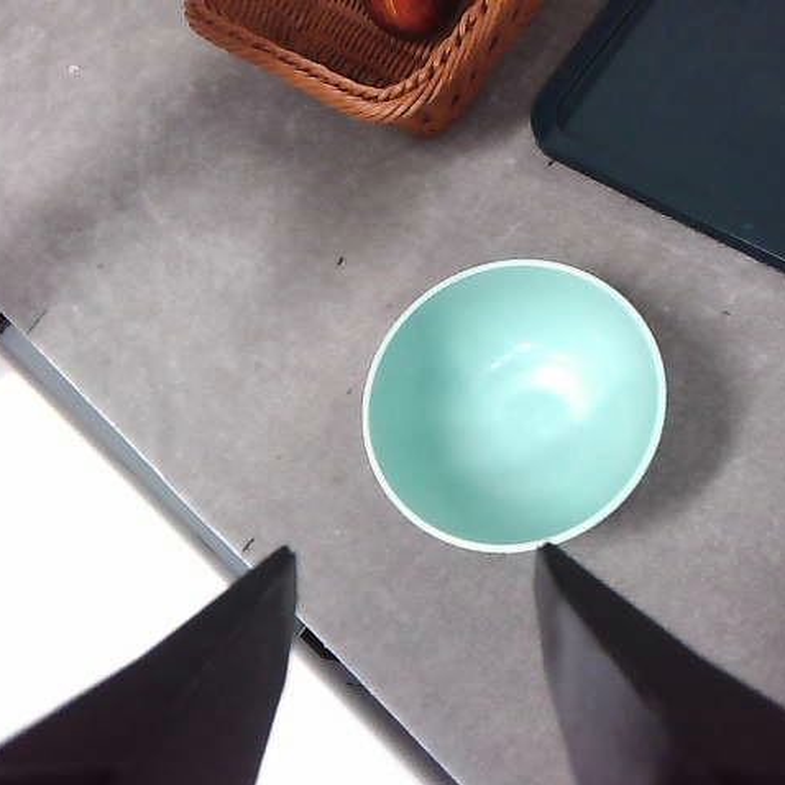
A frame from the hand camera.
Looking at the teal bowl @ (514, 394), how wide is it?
It's about 11.7 cm across.
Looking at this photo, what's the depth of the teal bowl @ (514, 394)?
34.2 cm or so.
